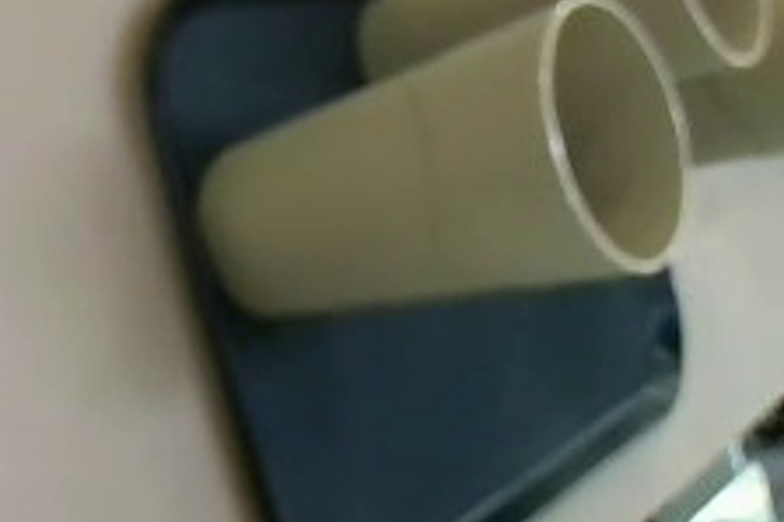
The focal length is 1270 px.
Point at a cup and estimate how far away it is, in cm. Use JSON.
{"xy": [519, 162], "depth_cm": 35.3}
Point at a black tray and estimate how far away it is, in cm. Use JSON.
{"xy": [411, 429], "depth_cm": 52.2}
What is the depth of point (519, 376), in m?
0.589
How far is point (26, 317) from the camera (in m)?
0.386
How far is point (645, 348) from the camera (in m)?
0.685
